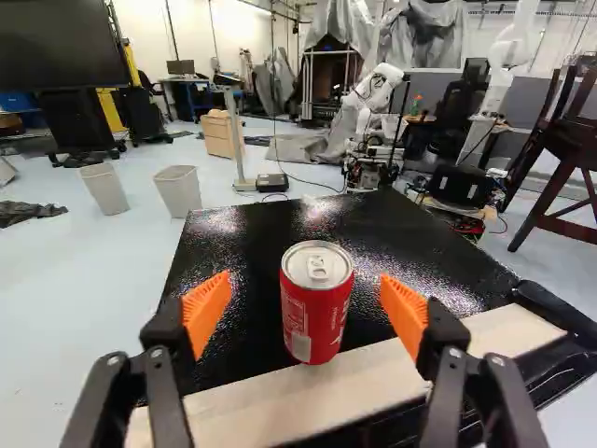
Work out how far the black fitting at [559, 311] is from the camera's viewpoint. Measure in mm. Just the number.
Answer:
244
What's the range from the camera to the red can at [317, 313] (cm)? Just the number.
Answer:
16.4
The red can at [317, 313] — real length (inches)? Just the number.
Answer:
4.4
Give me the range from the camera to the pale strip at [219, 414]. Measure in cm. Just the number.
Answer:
17.6
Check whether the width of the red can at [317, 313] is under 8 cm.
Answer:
Yes.
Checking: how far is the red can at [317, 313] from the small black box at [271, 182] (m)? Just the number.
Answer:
2.425
